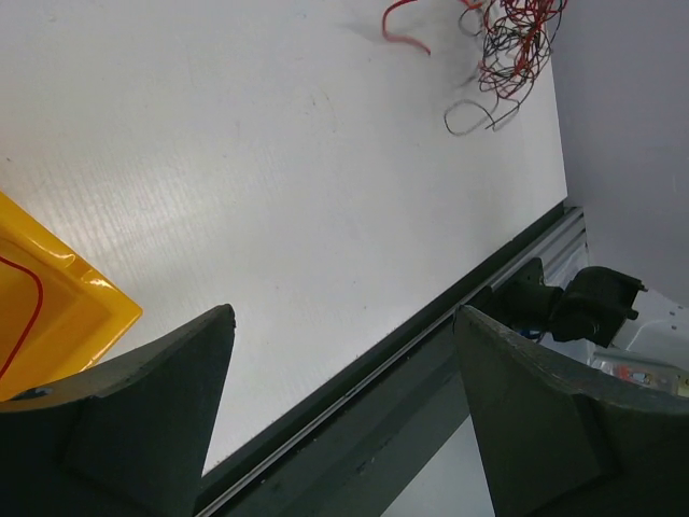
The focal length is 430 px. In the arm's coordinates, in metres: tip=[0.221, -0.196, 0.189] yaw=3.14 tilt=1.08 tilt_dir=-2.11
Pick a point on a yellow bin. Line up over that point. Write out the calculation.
Yellow bin: pixel (82, 315)
Going straight down, the gripper lands at: (155, 289)
Offset right in the picture: about -0.054 m
Offset up in the picture: about -0.007 m
Picture right, in the arm's axes = (cos(yaw), sin(yaw)) = (cos(3.14), sin(3.14)) = (-1.000, 0.002)
Picture up, in the arm's axes = (-sin(yaw), cos(yaw)) = (-0.002, -1.000)
Move = offset right * picture right + offset up * picture up = -0.054 * (-1.000, 0.002) + (-0.007) * (-0.002, -1.000) = (0.054, 0.007) m
New position = tip + move = (0.221, -0.196) + (0.054, 0.007) = (0.275, -0.189) m
Length of the move = sqrt(0.054^2 + 0.007^2) = 0.054 m
Lined up before moving (within 0.02 m)? 0.054 >= 0.02, so no
